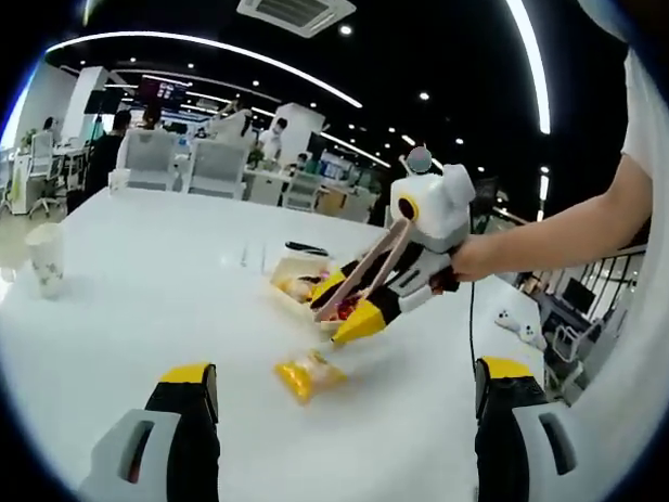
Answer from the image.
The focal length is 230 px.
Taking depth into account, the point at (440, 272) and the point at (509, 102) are 362 centimetres apart.
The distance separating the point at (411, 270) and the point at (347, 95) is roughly 433 centimetres.
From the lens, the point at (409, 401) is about 23 centimetres away.
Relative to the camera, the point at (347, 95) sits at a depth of 348 centimetres.
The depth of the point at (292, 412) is 18 centimetres.
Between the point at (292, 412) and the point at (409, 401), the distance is 15 centimetres.
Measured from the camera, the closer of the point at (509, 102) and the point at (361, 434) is the point at (361, 434).
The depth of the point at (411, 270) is 21 centimetres.
